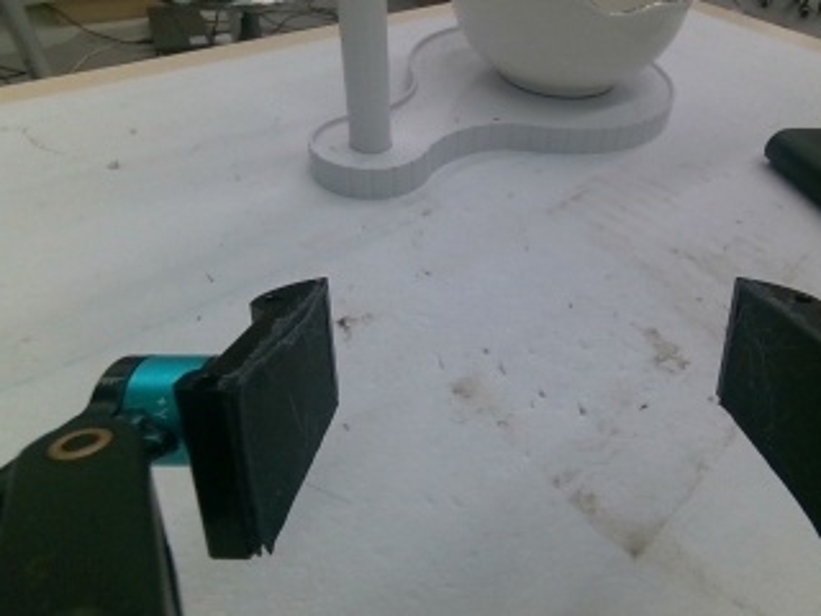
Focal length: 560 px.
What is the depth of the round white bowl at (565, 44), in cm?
30.9
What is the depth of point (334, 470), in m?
0.161
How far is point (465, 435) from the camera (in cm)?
17.3
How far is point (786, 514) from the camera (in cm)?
16.2
